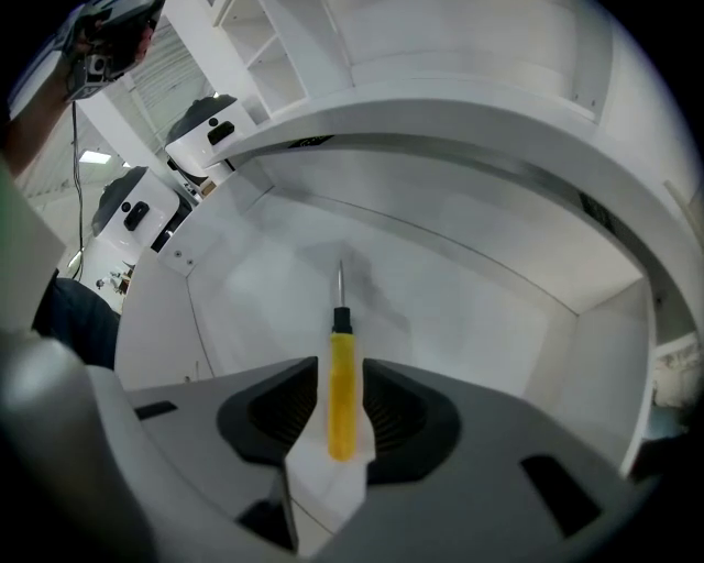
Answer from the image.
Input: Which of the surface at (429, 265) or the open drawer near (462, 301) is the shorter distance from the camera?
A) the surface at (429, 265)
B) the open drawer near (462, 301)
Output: B
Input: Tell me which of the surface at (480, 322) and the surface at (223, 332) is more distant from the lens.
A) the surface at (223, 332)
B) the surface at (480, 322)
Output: A
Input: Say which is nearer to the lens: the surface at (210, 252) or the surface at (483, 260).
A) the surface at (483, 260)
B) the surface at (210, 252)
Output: A
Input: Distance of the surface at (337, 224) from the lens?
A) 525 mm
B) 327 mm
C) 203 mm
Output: C
